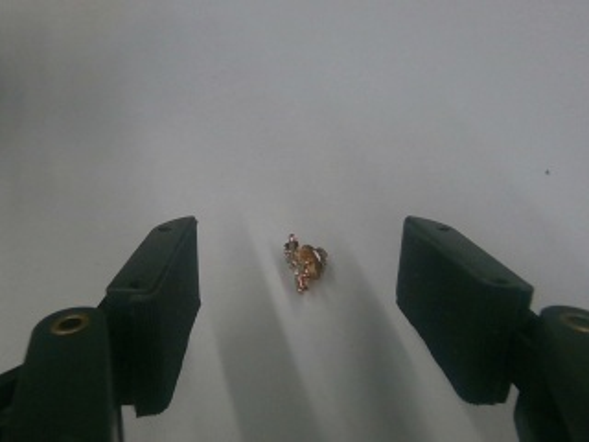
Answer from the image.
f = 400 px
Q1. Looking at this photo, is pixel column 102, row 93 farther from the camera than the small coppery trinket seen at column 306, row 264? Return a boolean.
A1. true

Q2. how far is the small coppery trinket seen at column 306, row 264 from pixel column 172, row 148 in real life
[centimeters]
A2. 8 cm

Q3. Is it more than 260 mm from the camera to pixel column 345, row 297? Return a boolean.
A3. false

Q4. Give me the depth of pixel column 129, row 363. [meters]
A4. 0.06 m

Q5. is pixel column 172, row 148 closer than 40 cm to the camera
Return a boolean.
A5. true

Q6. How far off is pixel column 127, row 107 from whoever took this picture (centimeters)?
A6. 17 cm

